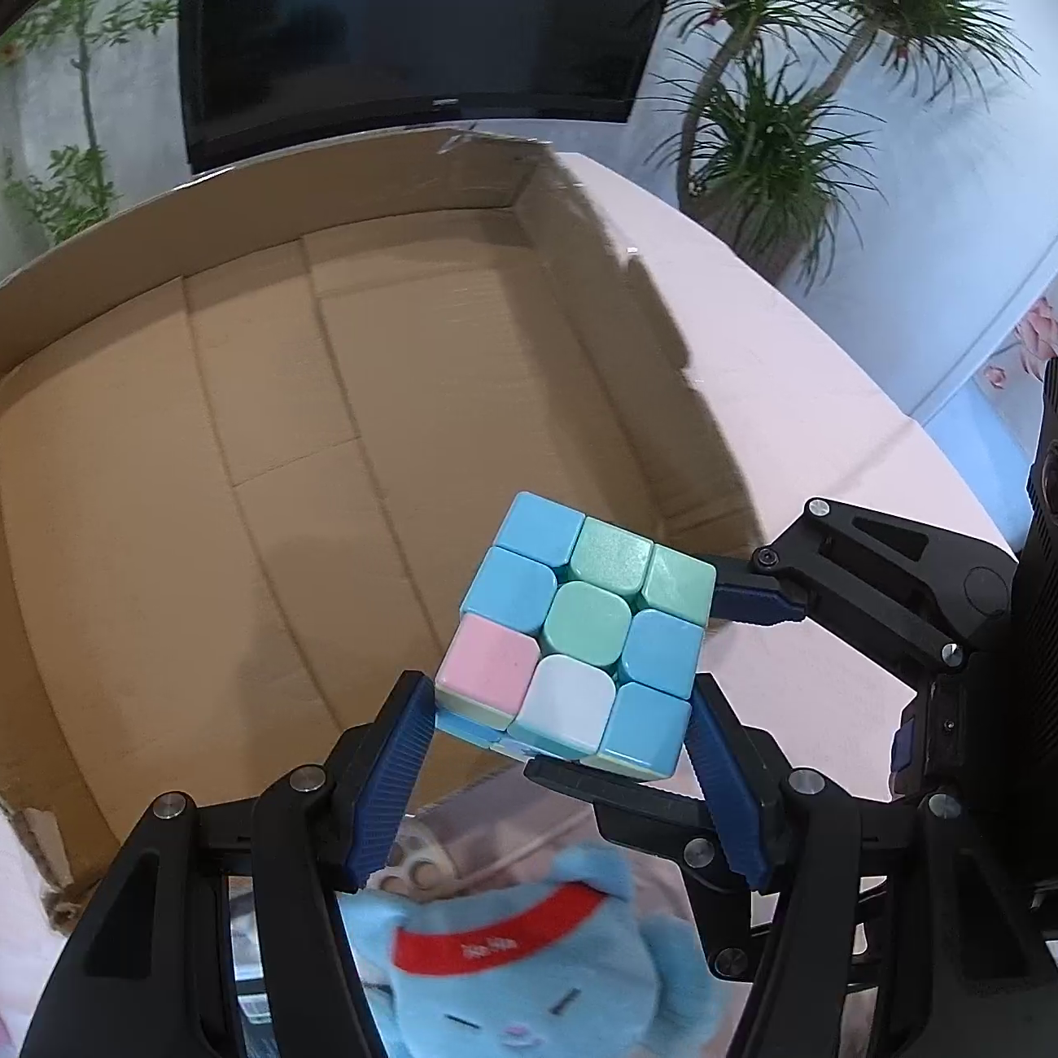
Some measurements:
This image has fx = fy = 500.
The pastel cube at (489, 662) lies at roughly 0.113 meters from the camera.
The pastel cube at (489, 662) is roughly 0.020 meters across.
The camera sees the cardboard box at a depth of 0.255 meters.
